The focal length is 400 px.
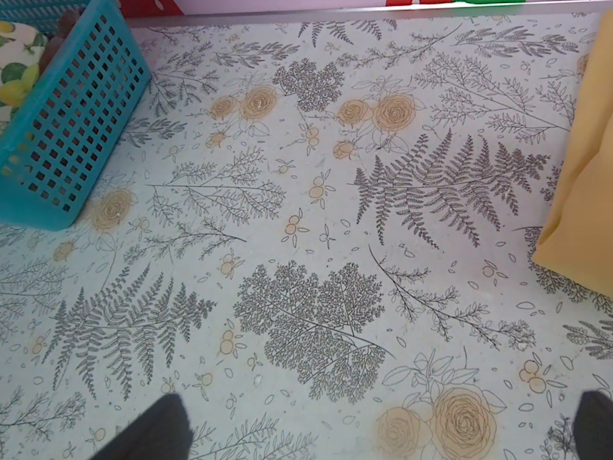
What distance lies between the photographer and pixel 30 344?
16.17 inches

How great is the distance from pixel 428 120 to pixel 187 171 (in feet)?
0.784

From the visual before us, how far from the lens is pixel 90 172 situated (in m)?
0.449

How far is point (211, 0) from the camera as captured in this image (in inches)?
20.58

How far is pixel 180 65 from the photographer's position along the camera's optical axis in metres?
0.495

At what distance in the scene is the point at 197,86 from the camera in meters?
0.468

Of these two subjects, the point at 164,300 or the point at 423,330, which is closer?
the point at 423,330

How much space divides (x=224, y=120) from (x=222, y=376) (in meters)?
0.233

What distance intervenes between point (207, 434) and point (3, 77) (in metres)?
0.334

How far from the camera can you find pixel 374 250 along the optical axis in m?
0.313

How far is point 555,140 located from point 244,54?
0.341 m

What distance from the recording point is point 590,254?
227mm

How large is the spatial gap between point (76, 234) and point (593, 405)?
0.461 metres

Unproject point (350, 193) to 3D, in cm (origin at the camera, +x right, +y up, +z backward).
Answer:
(3.9, 3.0, -34.0)

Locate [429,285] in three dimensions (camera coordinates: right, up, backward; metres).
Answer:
(0.091, -0.037, -0.286)

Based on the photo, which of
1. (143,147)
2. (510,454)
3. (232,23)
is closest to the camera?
(510,454)

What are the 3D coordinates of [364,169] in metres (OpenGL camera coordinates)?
(0.052, 0.050, -0.344)

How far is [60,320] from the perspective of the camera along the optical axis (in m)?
0.409

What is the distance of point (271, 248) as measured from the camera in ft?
1.151

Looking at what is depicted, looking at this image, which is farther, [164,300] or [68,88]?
[68,88]

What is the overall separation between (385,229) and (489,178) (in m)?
0.091

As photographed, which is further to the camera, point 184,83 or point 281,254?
point 184,83

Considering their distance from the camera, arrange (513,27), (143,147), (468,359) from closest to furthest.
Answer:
(468,359)
(513,27)
(143,147)
